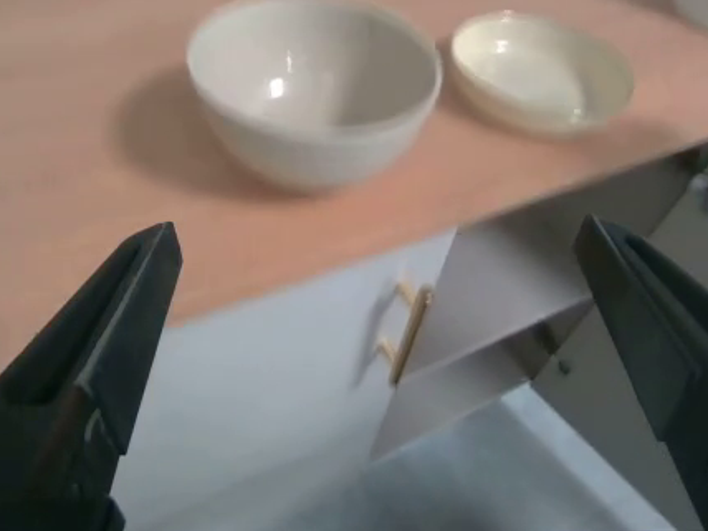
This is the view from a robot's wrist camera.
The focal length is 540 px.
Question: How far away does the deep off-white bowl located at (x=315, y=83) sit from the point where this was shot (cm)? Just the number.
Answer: 36.9

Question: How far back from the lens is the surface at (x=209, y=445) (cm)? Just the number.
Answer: 47.9

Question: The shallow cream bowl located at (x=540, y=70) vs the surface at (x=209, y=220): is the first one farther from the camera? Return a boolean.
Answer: true

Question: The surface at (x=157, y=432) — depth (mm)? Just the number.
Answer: 407

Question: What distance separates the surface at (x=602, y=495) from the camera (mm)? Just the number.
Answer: 982

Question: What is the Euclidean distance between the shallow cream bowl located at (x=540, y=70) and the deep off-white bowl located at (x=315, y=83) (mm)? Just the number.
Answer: 214

